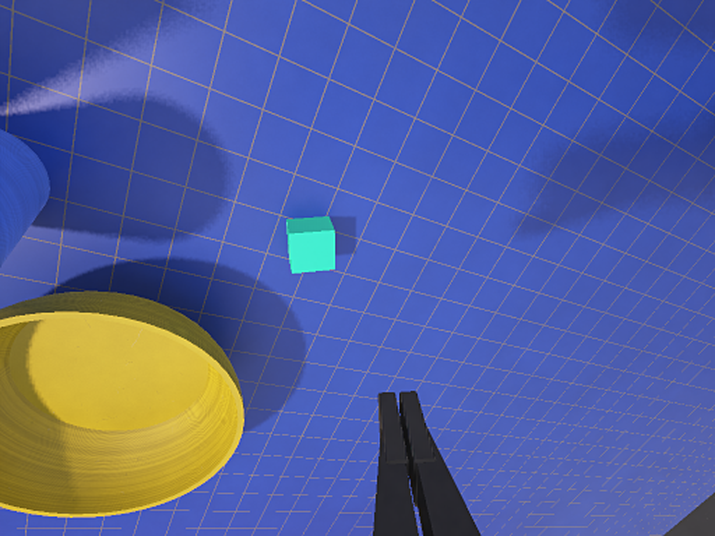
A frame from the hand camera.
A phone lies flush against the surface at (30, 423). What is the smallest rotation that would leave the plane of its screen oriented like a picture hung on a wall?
Approx. 38°
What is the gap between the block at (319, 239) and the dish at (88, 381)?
Approx. 2.1 inches
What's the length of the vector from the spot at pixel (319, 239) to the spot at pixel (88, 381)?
Approx. 6.5 inches
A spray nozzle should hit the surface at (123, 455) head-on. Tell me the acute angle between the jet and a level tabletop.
Approx. 33°
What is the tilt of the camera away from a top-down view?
Approx. 33°
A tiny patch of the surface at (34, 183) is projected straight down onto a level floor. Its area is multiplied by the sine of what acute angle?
Approx. 6°
